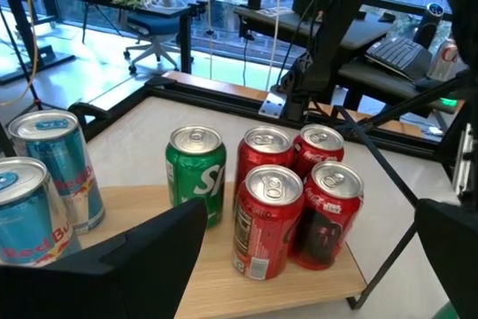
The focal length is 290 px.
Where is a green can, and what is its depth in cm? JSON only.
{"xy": [195, 168], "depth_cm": 28.8}
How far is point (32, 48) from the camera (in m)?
2.328
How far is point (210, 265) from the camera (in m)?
0.320
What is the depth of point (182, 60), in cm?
226.2
